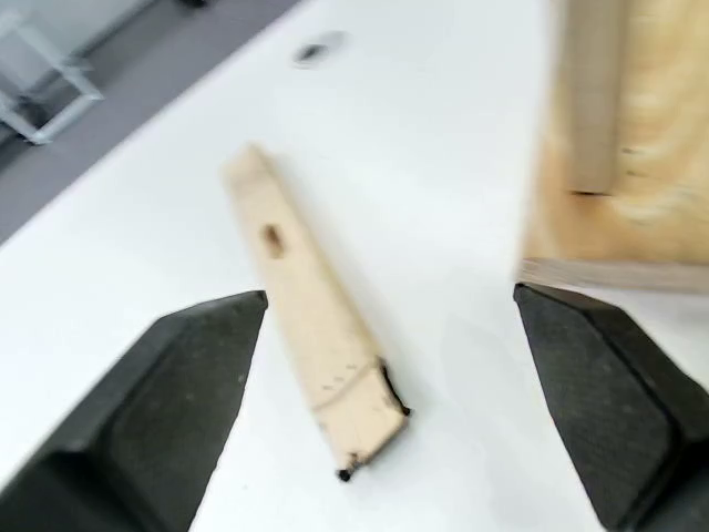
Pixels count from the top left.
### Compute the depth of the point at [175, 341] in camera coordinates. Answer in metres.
0.062 m, roughly.

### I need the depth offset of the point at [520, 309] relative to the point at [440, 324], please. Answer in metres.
Roughly -0.084 m.

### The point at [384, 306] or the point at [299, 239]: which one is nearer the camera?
Should be the point at [384, 306].

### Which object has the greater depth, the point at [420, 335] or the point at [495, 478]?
The farther one is the point at [420, 335].

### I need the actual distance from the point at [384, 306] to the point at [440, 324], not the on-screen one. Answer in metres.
I'd say 0.034 m.

